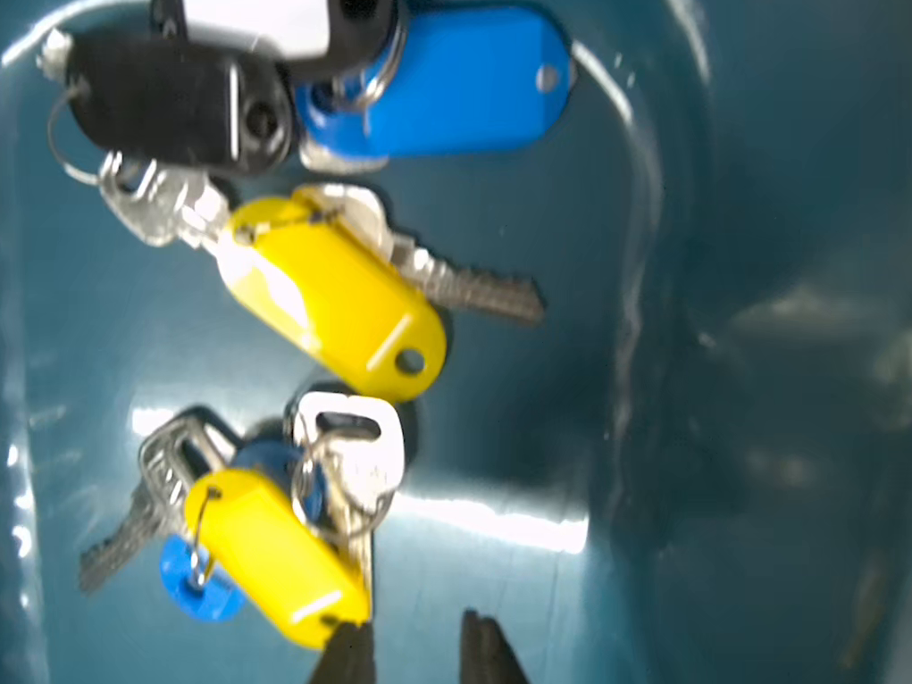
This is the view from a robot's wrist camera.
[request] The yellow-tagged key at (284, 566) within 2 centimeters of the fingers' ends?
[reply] No
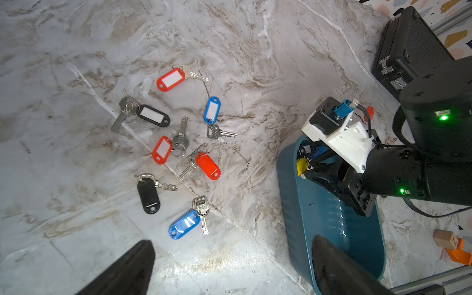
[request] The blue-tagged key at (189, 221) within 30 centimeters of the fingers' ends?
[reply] Yes
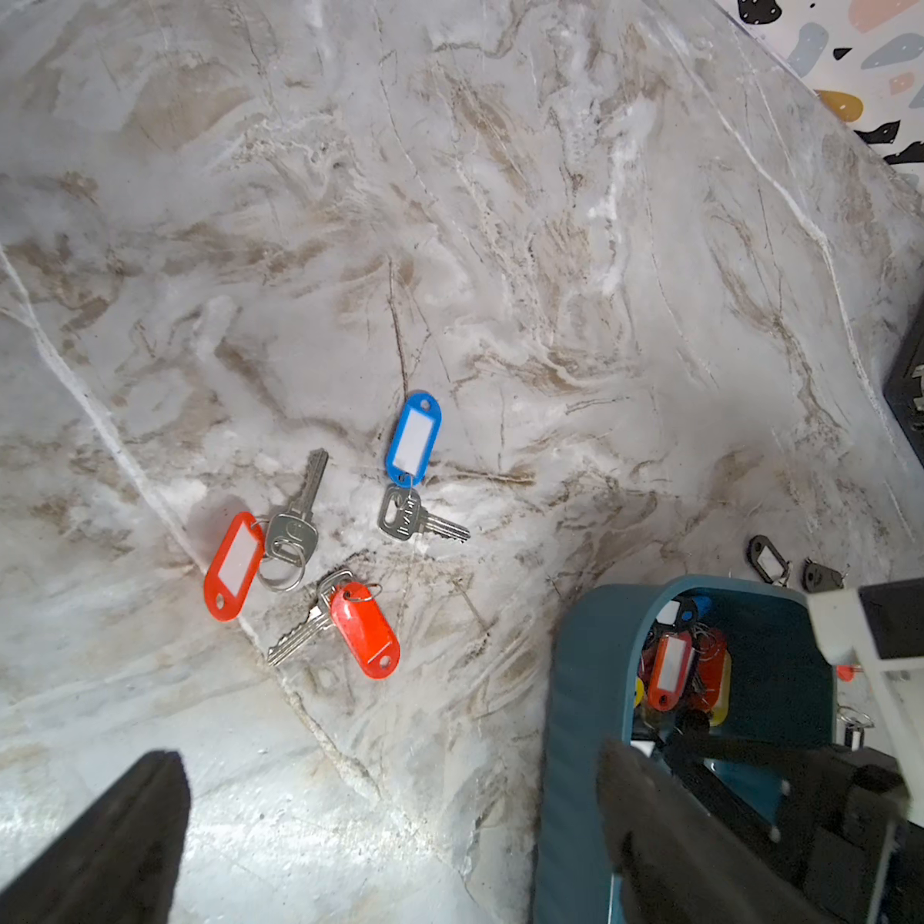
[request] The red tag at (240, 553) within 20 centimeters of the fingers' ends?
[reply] Yes
